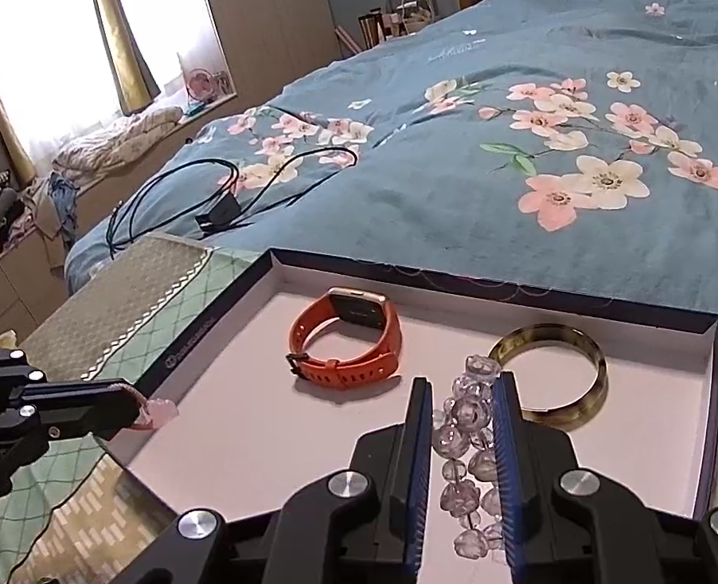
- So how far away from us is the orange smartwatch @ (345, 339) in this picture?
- approximately 30.2 centimeters
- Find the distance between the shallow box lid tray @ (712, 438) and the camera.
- approximately 15.1 centimeters
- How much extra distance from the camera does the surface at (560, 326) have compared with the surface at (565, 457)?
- approximately 15.7 centimeters
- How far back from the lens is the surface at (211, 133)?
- approximately 111.6 centimeters
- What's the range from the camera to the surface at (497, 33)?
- approximately 121.5 centimeters
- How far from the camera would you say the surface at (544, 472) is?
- approximately 8.2 centimeters
